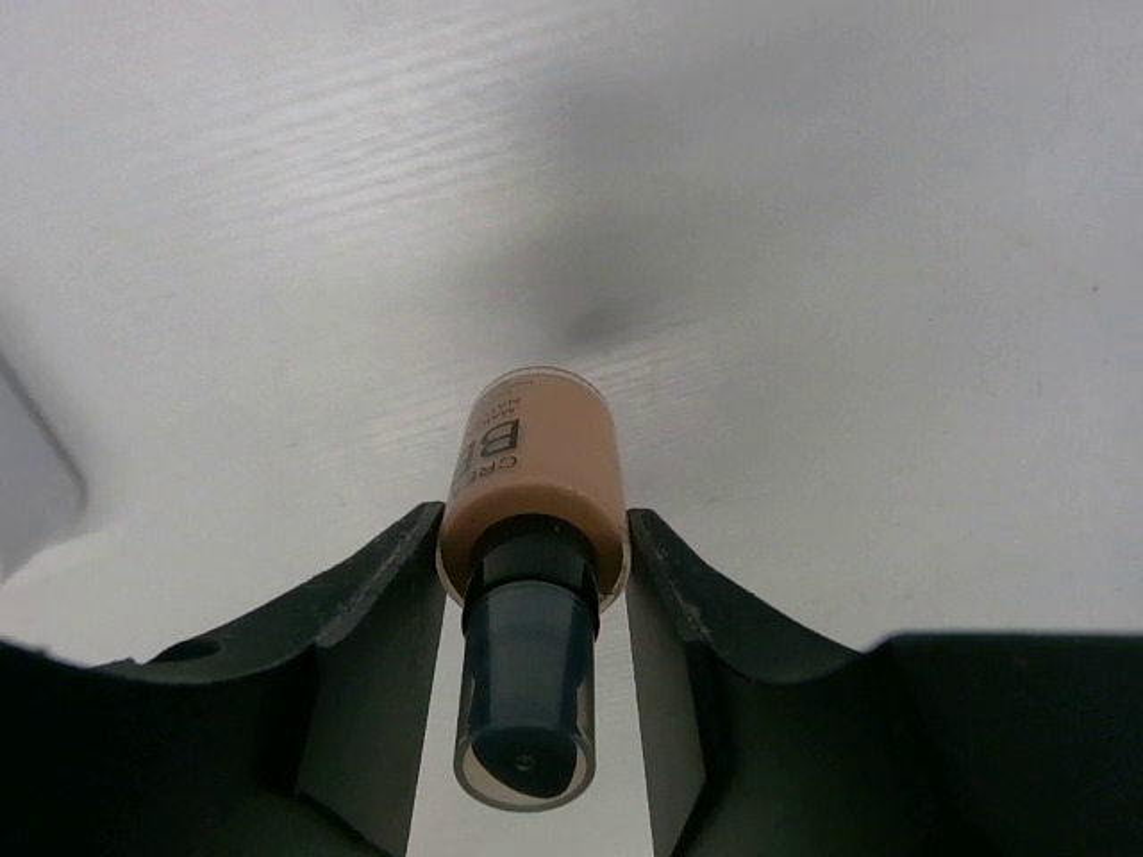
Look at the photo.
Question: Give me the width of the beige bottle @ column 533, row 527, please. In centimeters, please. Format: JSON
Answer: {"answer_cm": 3.2}

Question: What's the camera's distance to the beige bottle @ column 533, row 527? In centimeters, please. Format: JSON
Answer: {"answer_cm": 12.1}

